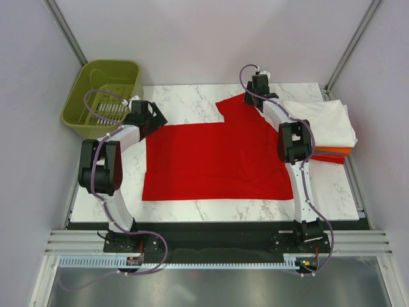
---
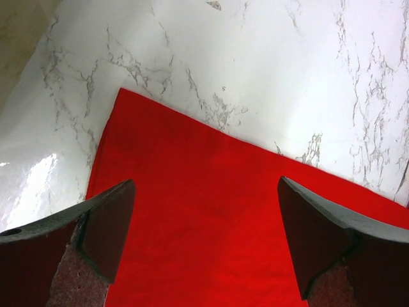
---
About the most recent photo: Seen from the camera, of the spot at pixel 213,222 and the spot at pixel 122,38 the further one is the spot at pixel 213,222.
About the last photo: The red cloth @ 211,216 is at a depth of 209 millimeters.
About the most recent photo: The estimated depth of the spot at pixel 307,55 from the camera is 227 millimeters.
